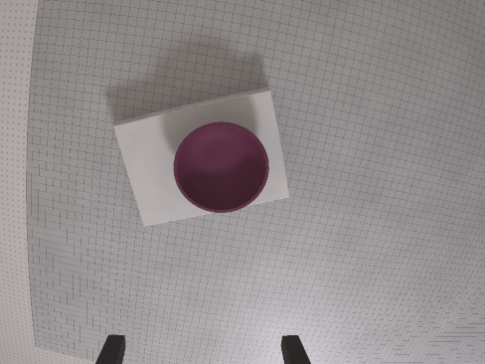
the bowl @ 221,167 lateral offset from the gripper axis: Right 1.6cm.
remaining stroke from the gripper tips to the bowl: 23.7cm.
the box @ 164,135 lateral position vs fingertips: Left 3.7cm.
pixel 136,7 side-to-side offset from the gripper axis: Left 6.4cm.
